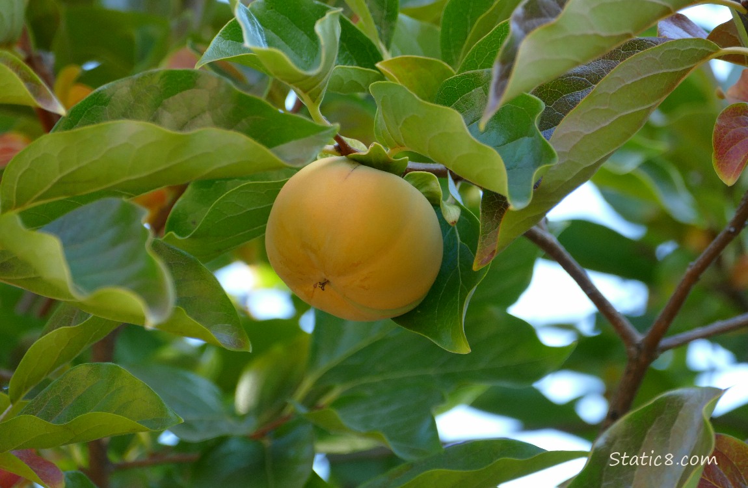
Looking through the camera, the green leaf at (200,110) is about 17.3 inches away.
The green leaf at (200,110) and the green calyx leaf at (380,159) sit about 2.9 inches from each other.
